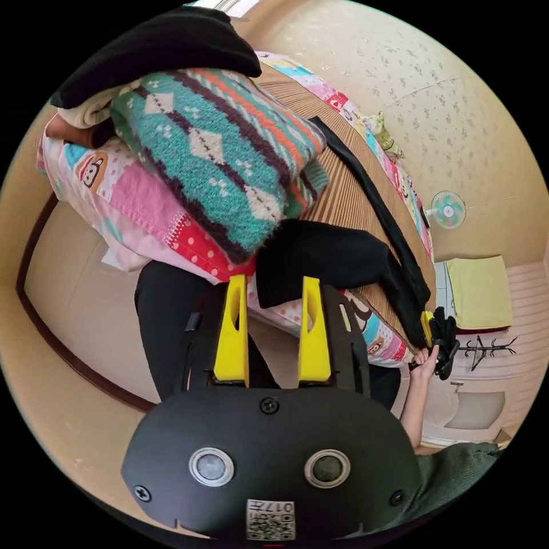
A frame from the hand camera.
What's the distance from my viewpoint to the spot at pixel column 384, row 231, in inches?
18.3 in
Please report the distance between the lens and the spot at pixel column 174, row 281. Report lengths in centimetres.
17.4 cm
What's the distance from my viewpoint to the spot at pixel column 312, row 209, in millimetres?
270 mm
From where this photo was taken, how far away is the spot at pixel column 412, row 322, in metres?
0.447 m
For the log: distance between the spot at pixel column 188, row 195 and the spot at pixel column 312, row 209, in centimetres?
21.7 cm
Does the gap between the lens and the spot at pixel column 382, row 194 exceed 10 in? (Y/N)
Y
